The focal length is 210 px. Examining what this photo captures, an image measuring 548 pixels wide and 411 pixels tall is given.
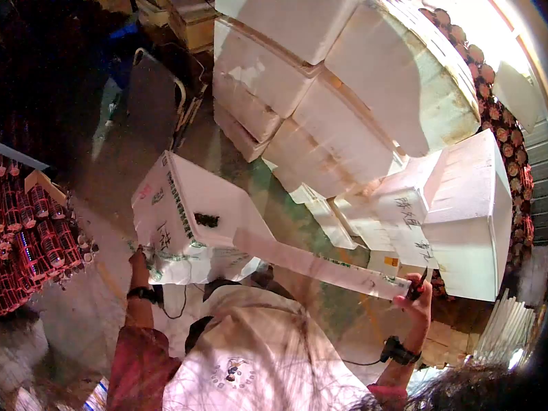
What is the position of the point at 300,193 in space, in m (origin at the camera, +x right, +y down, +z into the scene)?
(0.180, -0.076, 1.397)

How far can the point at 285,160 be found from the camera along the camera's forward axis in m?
1.21

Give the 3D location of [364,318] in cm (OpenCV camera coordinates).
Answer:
(87.9, 104.3, 163.0)

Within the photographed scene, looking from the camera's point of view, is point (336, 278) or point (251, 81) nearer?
point (336, 278)

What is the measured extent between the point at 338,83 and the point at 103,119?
5.310 ft

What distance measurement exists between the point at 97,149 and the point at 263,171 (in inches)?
49.71

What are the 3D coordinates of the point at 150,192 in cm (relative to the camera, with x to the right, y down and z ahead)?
(-46.6, -4.7, 70.0)

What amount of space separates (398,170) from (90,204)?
1.80 metres

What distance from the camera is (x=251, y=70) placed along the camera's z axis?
2.265 feet

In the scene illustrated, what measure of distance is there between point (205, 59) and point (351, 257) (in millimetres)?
1731

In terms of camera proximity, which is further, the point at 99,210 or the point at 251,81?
the point at 99,210

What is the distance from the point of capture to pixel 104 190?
1.10 m

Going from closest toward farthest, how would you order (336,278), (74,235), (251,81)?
(336,278), (251,81), (74,235)

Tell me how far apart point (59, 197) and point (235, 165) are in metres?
1.38

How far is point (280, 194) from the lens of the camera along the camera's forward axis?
1.52 metres

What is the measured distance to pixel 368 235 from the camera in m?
1.20

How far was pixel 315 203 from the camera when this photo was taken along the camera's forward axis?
135.0 cm

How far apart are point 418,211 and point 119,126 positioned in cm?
180.8

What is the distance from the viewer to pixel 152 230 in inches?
25.14

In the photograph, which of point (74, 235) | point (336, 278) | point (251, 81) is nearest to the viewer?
point (336, 278)

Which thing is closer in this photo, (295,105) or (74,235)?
(295,105)

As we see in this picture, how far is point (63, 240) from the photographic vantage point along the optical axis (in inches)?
34.65

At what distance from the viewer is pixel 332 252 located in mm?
1633
